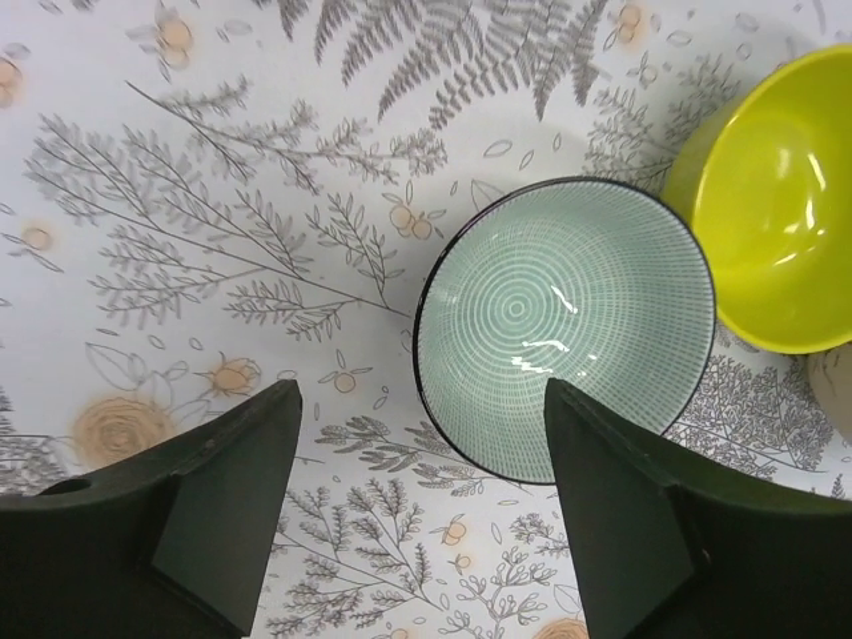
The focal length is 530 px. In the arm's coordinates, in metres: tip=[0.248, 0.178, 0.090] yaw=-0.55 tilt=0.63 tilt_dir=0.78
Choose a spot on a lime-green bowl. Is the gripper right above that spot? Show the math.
Lime-green bowl: at (759, 183)
Going straight down, the gripper lands at: (391, 319)
Offset right in the image ≈ 0.167 m
Offset up in the image ≈ 0.059 m
Image right, in the arm's axes = (cos(yaw), sin(yaw)) = (cos(-0.55), sin(-0.55)) = (0.853, -0.523)
Image up, in the arm's axes = (-sin(yaw), cos(yaw)) = (0.523, 0.853)
Move = offset right × image right + offset up × image up = 0.167 × (0.853, -0.523) + 0.059 × (0.523, 0.853) = (0.173, -0.037) m
Target = tip + move = (0.248, 0.178) + (0.173, -0.037) = (0.421, 0.141) m
Distance to move = √(0.173² + (-0.037)²) = 0.177 m
Lined up (within 0.02 m)? 0.177 ≥ 0.02, so no
